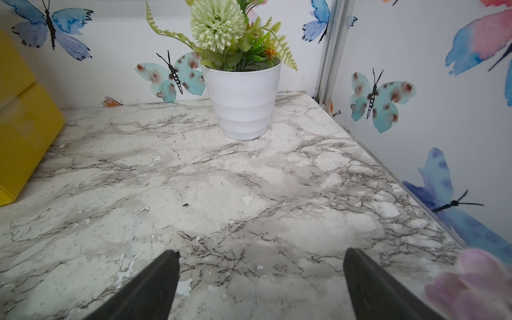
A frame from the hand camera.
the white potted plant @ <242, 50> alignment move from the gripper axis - 2.1 centimeters to the left; 10.2 centimeters up
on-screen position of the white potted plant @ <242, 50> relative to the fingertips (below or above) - above
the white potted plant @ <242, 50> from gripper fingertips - 23.1 centimeters
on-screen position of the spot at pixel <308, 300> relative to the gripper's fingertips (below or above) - below
